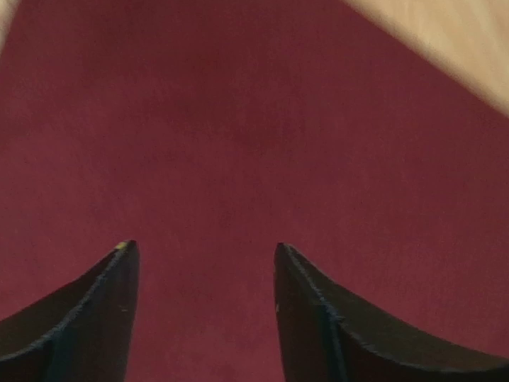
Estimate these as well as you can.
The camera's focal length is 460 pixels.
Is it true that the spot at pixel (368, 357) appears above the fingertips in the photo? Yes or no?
no

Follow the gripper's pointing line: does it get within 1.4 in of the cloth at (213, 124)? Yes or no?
no

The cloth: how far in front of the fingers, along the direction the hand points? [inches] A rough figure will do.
5 in

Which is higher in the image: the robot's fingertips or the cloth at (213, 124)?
the cloth at (213, 124)

